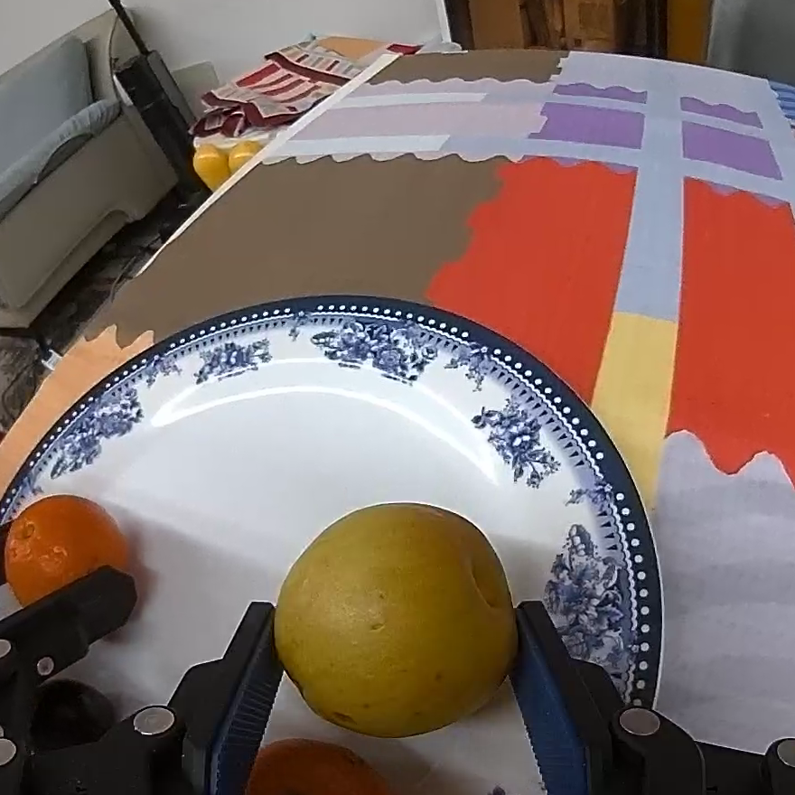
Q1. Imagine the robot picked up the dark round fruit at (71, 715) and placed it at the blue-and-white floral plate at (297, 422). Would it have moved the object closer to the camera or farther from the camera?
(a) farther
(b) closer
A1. (a)

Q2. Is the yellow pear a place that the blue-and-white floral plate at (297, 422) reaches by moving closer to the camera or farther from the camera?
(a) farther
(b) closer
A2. (b)

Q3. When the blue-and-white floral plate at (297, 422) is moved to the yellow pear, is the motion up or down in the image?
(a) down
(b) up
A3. (a)

